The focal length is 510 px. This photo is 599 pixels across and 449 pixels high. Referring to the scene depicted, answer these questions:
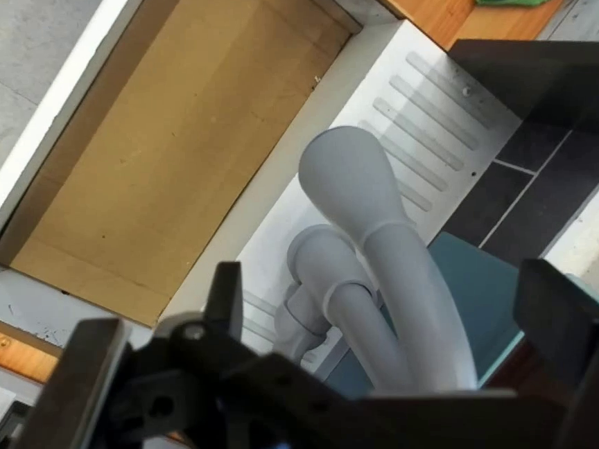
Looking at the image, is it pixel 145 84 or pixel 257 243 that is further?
pixel 145 84

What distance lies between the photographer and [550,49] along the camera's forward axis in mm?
252

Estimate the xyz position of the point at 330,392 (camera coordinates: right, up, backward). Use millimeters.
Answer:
(5, -29, -87)

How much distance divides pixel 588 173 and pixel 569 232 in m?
0.037

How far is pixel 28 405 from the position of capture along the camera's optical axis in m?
0.344

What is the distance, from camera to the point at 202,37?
1.277 ft

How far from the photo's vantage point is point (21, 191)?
373 millimetres

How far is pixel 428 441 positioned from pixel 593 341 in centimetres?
6.6

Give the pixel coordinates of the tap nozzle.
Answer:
[412,272]

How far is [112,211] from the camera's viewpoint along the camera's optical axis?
1.355ft

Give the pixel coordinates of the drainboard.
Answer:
(428, 139)

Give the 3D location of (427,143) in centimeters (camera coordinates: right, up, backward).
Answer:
(8.8, 5.6, -35.2)

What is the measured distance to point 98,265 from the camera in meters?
0.423

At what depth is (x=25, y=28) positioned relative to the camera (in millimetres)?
770

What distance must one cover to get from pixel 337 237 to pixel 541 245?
12.5 centimetres

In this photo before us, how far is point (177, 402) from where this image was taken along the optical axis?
115 mm

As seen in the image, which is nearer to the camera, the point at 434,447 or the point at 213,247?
the point at 434,447

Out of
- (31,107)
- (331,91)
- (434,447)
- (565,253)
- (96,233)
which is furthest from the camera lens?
(31,107)

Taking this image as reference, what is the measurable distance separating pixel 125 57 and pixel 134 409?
330mm
